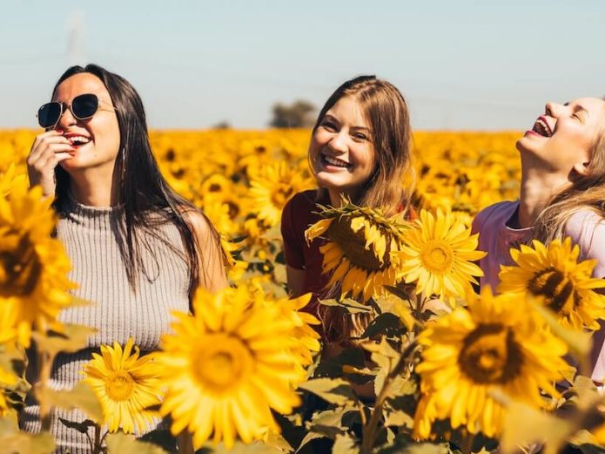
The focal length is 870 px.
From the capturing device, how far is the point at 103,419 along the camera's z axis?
156 cm

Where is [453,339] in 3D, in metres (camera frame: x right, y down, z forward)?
(0.27, 0.20, 1.52)

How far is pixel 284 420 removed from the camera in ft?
8.32

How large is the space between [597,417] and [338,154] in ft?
5.24

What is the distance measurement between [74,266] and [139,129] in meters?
0.51

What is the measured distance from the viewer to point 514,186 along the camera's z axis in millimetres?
8686

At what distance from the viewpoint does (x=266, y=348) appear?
147cm

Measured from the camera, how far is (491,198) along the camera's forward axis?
273 inches

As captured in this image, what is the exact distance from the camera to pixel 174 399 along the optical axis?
1444 millimetres

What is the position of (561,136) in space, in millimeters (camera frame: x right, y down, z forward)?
(859, -300, 2833)

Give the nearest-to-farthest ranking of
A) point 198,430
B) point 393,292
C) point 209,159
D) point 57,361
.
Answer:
point 198,430 < point 393,292 < point 57,361 < point 209,159

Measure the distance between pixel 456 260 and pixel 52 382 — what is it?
50.6 inches

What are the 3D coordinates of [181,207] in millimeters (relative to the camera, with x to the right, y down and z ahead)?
(-419, -66, 3035)

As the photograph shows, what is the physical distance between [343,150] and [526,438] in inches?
87.0

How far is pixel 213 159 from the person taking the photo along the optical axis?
10.7 metres

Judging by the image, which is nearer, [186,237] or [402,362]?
[402,362]

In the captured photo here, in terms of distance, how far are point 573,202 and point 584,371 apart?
5.08ft

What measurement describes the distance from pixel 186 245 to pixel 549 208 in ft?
3.92

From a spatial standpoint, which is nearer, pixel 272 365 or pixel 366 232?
pixel 272 365

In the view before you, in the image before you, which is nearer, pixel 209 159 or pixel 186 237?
pixel 186 237

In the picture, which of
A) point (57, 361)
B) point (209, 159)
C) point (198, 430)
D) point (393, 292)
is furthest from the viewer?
point (209, 159)

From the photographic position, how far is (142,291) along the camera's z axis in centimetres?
283

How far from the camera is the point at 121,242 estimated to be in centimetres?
286
